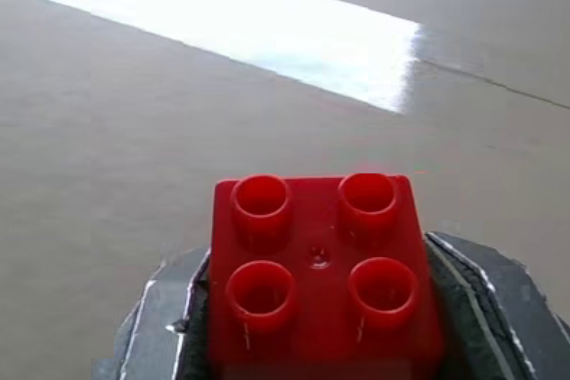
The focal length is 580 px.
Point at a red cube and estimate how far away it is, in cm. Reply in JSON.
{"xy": [319, 299], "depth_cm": 7.6}
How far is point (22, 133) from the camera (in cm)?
17.0
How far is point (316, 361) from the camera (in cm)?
7.1
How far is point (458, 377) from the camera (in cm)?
6.6
